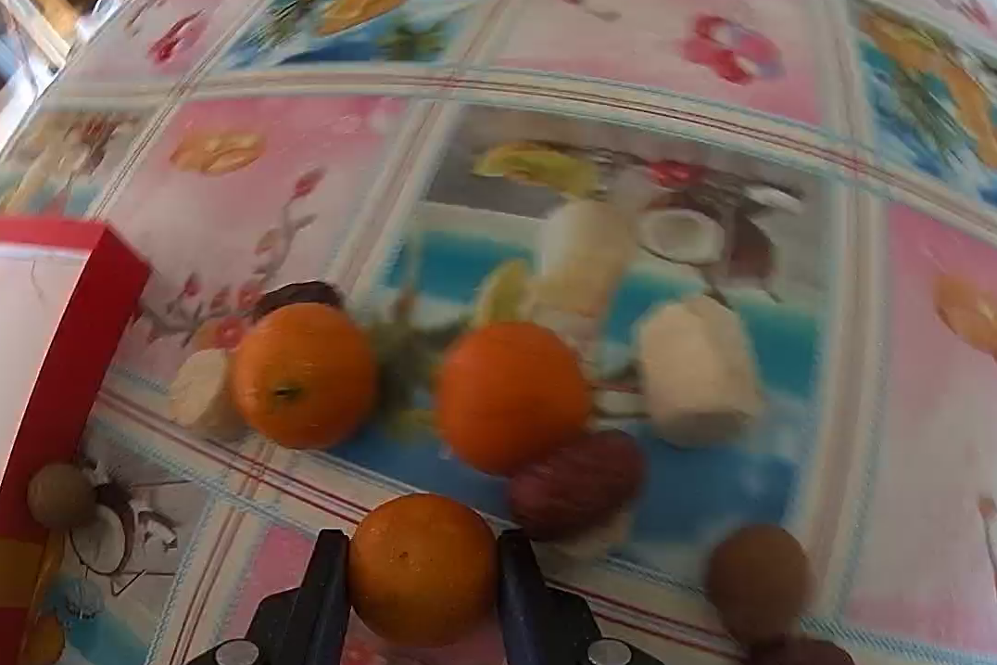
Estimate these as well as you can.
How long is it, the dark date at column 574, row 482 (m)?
0.028
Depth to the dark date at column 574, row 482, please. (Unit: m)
0.103
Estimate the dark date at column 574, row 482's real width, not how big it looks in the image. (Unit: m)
0.017
